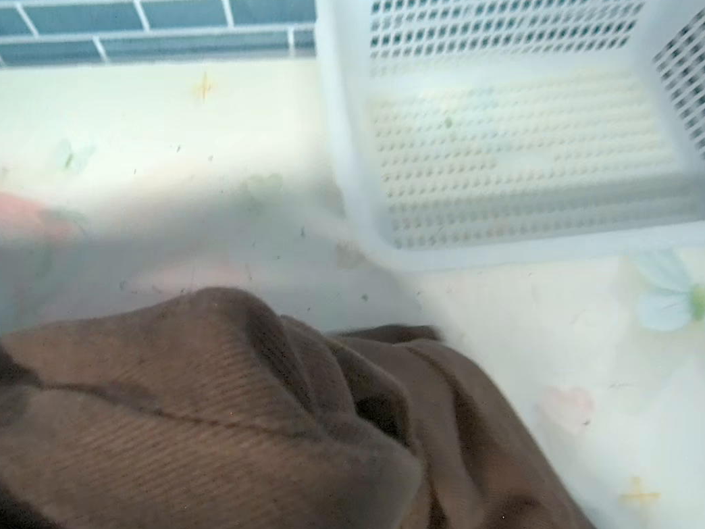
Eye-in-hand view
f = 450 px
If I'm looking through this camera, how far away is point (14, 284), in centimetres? 37.3 centimetres
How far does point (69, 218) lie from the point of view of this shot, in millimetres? 403 millimetres
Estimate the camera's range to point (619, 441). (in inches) 14.0 inches
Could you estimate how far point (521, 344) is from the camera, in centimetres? 37.8 centimetres
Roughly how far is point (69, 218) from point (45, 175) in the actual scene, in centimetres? 5.9 centimetres
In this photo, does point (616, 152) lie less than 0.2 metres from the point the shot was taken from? Nope
